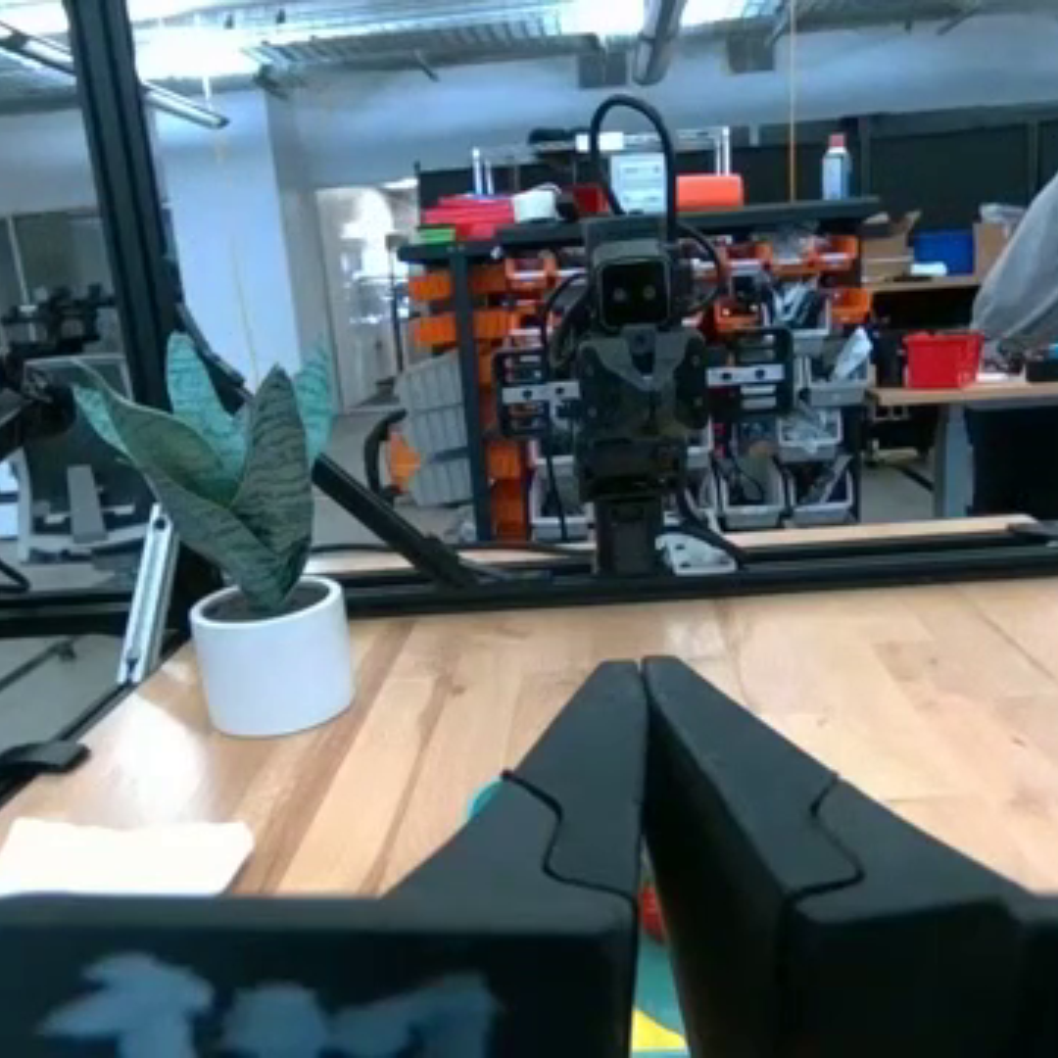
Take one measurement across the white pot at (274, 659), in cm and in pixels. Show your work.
Physical span: about 8.9 cm
Edge pixels: (200, 669), (348, 647)
Span in the image = sqrt((348 - 200)^2 + (669 - 647)^2) = 150 px
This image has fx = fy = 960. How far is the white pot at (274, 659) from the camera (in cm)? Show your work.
Depth = focal length * physical span / span in the image = 960 * 8.9 / 150 = 57.0 cm
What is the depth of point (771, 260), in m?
2.228
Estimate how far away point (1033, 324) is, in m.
2.447
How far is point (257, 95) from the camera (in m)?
4.889
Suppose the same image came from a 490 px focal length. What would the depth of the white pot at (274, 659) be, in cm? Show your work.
Depth = focal length * physical span / span in the image = 490 * 8.9 / 150 = 29.1 cm
